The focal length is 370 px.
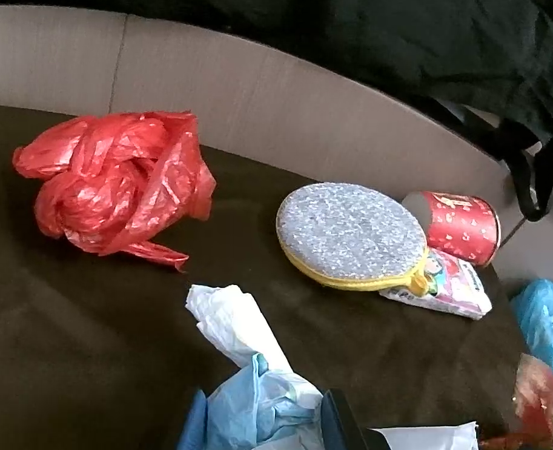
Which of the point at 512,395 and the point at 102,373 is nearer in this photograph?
the point at 102,373

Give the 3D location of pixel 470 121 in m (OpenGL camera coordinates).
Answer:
(0.182, 0.105, -0.311)

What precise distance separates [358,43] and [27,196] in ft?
0.84

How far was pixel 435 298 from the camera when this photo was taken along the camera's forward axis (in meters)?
0.25

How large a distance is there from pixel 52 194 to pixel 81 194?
0.054 feet

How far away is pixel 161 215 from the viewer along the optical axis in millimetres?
173

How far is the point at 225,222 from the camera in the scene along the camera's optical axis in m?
0.25

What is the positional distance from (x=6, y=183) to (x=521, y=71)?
407 mm

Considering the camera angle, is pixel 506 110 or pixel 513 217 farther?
pixel 513 217

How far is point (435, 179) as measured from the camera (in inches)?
13.47

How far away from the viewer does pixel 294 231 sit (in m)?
0.25

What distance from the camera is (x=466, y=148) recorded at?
32.1cm

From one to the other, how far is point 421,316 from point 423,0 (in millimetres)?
241

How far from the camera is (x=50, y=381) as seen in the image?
0.13 metres

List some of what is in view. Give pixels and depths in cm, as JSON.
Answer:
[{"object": "crumpled red plastic bag", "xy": [115, 187], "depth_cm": 16.2}, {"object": "sparkly round pouch", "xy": [349, 232], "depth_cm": 24.7}]

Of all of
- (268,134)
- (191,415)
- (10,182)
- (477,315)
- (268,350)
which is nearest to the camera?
(191,415)

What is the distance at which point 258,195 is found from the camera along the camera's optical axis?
286 mm

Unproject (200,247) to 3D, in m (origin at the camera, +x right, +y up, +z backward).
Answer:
(-0.046, -0.013, -0.220)
